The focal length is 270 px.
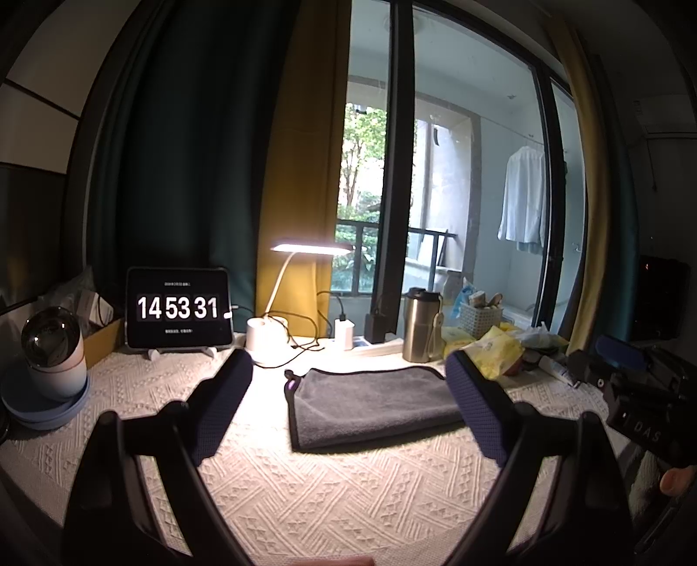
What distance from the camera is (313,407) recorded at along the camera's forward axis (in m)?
0.371

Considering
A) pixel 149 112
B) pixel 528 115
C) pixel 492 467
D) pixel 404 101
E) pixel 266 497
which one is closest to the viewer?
pixel 266 497

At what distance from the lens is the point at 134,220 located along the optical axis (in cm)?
47.4

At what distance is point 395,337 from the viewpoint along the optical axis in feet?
2.181

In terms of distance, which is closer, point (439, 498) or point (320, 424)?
point (439, 498)

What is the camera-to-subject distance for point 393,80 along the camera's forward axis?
679mm

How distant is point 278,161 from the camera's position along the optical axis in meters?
0.512

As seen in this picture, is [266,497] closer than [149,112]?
Yes

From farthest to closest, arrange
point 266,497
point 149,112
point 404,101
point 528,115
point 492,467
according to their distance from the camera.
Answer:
1. point 528,115
2. point 404,101
3. point 149,112
4. point 492,467
5. point 266,497

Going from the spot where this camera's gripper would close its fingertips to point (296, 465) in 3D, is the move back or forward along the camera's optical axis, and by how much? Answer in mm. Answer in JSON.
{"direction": "forward", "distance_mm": 131}

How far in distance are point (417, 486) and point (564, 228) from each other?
1.253 meters

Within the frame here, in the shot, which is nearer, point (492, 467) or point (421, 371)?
point (492, 467)

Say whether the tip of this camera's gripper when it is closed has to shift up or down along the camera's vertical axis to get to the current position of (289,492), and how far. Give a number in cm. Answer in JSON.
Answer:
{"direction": "down", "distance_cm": 19.3}

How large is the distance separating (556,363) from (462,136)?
8.134 feet

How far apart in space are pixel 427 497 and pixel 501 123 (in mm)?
2957

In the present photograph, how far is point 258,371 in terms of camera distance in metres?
0.471

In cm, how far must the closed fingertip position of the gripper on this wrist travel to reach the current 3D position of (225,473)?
24.6

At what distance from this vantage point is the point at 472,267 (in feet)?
7.724

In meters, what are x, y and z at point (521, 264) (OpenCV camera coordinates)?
(1.738, -0.178, 2.248)

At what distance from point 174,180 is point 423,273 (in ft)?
7.892

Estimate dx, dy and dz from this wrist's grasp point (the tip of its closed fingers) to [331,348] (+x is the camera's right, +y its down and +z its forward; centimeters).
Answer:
(-3.3, 11.4, 45.4)

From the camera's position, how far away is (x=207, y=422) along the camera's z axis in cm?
6.9

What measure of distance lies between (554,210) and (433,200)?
1924 millimetres

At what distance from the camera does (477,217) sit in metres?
2.272

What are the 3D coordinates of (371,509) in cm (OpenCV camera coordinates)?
(2.7, 23.8, 20.3)

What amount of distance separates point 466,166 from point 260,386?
255.6 cm

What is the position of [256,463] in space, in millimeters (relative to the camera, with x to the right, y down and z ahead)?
(-107, 217, 251)
